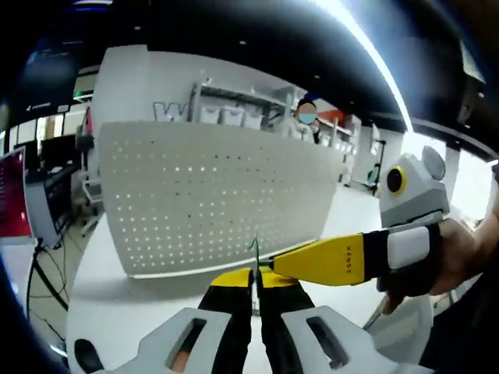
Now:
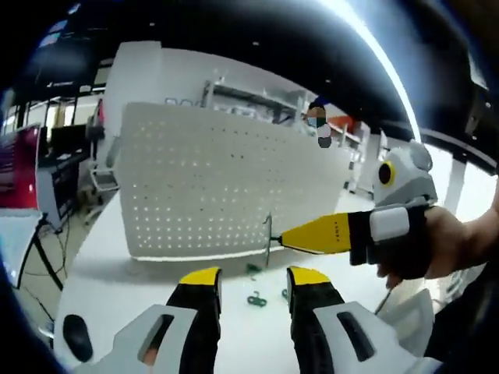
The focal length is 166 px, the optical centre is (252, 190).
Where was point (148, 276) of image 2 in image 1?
[145, 295]
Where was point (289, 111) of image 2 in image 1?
[279, 108]
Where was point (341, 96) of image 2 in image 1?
[331, 91]
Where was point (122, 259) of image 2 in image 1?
[119, 279]
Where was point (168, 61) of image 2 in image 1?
[154, 66]
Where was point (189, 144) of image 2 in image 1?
[171, 161]
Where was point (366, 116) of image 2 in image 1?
[357, 110]
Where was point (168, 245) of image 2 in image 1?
[162, 263]
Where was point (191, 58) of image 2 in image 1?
[177, 60]
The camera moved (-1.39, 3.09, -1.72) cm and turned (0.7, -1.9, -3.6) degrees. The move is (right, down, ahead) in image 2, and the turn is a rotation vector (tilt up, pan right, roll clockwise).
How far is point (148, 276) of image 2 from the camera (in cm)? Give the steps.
In image 1: (145, 295)
Lens distortion: too large to triangulate
Estimated depth ≈ 29.7 cm
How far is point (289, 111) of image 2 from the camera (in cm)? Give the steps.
In image 1: (279, 108)
Lens distortion: too large to triangulate
Estimated depth ≈ 288.6 cm
